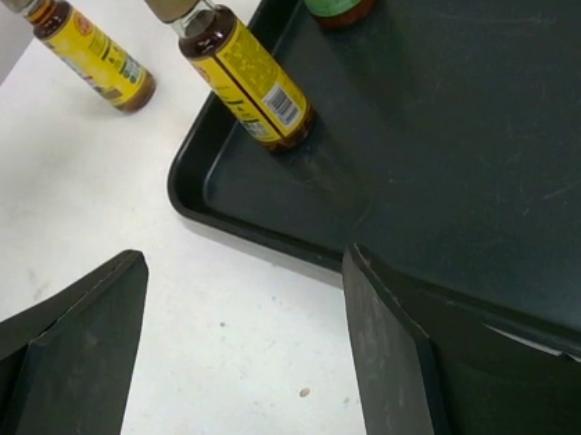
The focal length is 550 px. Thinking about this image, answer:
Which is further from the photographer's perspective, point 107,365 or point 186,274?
point 186,274

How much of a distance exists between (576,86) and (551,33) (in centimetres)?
4.1

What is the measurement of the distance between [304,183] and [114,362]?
24.8 centimetres

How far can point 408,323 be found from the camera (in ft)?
0.304

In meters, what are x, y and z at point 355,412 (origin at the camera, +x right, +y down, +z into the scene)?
(0.033, 0.098, 0.283)

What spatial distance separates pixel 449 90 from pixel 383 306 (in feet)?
0.861

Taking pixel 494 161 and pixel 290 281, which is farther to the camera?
pixel 290 281

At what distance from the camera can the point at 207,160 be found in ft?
1.305

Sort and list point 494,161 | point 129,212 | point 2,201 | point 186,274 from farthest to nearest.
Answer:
point 2,201 → point 129,212 → point 186,274 → point 494,161

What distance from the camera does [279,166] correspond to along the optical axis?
372 mm

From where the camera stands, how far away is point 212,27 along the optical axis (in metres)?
0.287

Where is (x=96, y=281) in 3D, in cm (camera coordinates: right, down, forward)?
(-4.1, 1.4, 11.5)

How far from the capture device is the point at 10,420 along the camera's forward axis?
71 millimetres

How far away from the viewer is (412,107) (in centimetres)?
34.3

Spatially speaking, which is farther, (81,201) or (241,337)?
(81,201)

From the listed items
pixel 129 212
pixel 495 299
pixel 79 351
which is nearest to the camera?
pixel 79 351

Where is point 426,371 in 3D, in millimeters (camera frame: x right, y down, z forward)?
(19, 22, 79)

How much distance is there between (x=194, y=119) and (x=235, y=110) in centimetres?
10.6

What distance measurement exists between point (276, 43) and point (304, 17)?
30 millimetres

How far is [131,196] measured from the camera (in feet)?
1.413

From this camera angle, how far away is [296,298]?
326 mm

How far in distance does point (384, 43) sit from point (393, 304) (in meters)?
0.309

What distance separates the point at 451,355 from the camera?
3.05 inches
